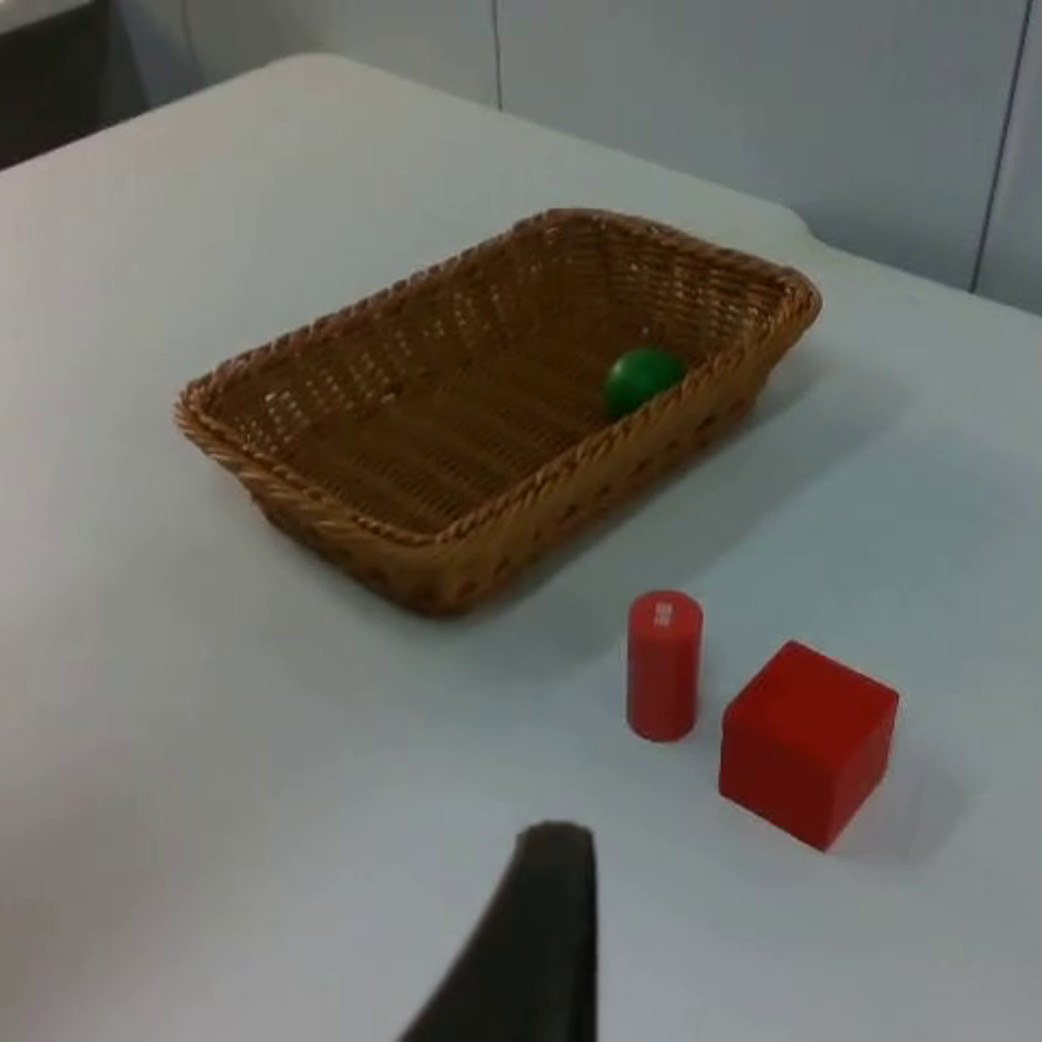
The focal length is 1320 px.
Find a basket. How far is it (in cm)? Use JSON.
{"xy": [433, 545], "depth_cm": 53.4}
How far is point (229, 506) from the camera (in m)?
0.663
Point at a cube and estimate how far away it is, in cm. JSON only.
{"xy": [810, 741], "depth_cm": 47.4}
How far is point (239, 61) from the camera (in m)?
1.207
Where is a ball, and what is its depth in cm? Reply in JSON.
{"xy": [641, 385], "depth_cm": 65.1}
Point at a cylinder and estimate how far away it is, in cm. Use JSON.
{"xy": [663, 667], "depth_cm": 51.0}
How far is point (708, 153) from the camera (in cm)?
91.8
